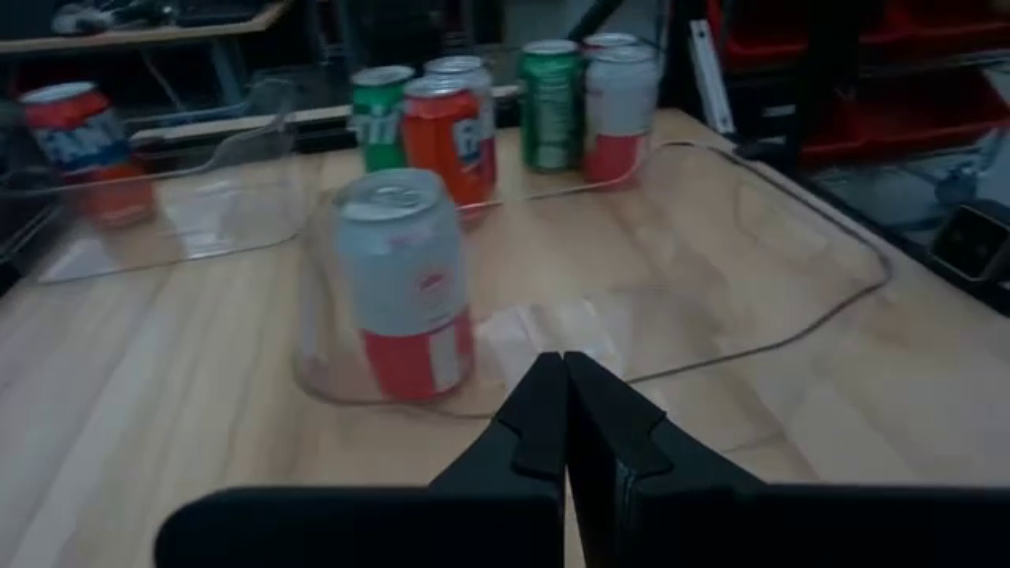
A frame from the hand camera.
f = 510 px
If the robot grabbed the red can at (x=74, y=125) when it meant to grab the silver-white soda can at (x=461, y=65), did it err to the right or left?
left
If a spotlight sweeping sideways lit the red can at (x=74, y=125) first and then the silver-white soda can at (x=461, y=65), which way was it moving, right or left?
right
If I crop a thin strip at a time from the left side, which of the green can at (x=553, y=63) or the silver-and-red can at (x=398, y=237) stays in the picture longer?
the green can
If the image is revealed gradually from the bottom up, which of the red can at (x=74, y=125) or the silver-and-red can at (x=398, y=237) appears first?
the silver-and-red can
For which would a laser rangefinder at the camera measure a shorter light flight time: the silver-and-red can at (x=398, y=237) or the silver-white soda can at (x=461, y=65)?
the silver-and-red can
